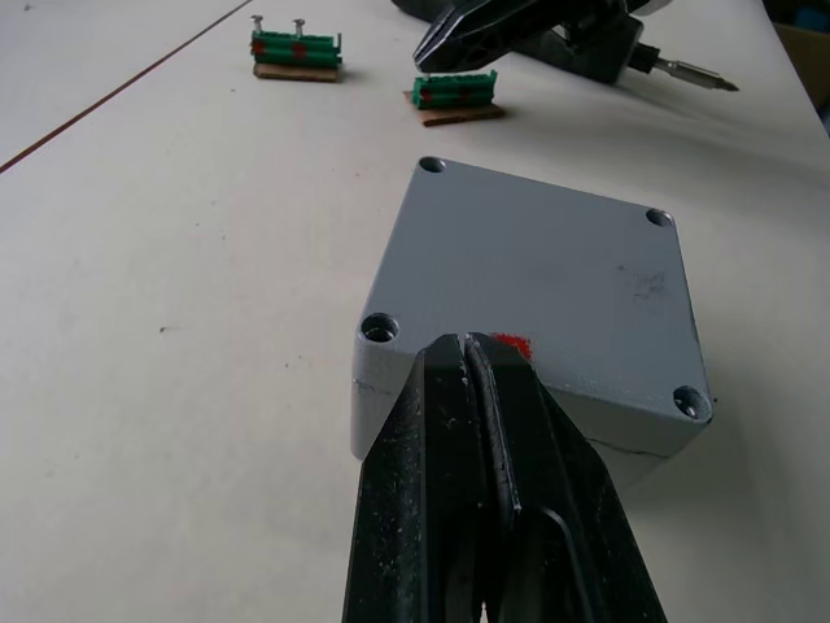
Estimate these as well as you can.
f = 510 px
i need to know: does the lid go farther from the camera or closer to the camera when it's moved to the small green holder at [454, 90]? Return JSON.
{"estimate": "farther"}

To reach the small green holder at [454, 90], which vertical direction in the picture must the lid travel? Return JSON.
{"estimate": "up"}

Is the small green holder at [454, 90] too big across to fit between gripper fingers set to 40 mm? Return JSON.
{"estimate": false}

